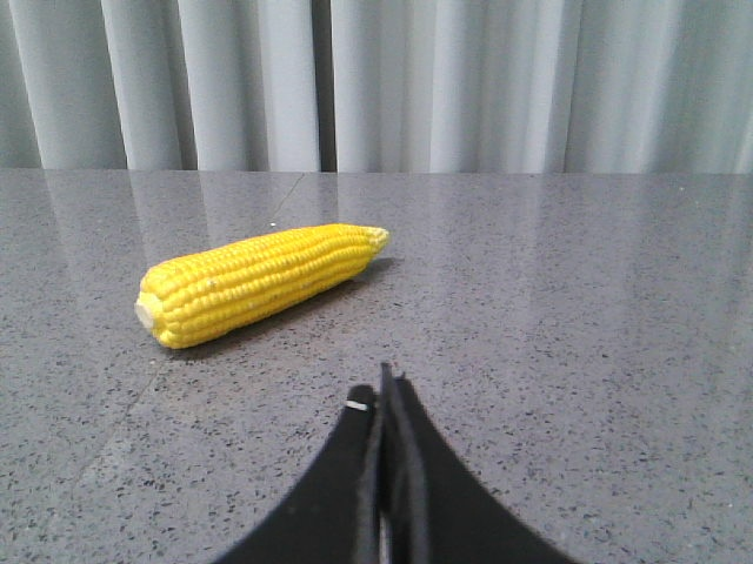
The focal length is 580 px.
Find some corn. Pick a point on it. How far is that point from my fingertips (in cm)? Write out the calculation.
Where the fingertips would meet: pixel (387, 427), depth ≈ 11.7 cm
Corn: pixel (200, 296), depth ≈ 30.5 cm
Forward = object depth - fingertip depth = 30.5 - 11.7 = 18.8 cm
Right of the fingertips ≈ -9.4 cm
Down from the fingertips ≈ -1.7 cm
Straight-line distance = sqrt(forward^2 + right^2 + down^2) = sqrt(18.8^2 + (-9.4)^2 + (-1.7)^2) = 21.1 cm
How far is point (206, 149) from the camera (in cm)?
72.7
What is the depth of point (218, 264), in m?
0.32
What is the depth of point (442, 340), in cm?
32.9
